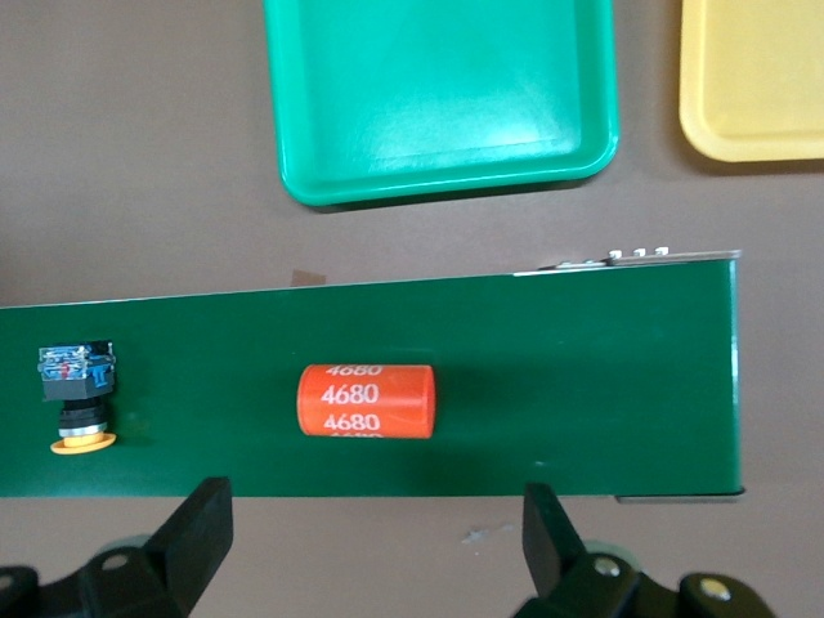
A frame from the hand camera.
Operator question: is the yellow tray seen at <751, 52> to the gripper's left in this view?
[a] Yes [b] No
b
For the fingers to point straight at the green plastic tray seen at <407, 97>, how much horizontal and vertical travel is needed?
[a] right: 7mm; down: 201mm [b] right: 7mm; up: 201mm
b
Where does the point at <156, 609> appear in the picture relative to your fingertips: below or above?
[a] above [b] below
b
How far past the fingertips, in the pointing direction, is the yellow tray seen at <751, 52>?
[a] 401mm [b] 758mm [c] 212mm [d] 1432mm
c
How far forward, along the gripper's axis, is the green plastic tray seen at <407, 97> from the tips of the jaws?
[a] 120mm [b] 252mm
b
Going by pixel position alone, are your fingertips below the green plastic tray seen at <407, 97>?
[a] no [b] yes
b
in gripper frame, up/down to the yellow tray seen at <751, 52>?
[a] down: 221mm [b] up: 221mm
b
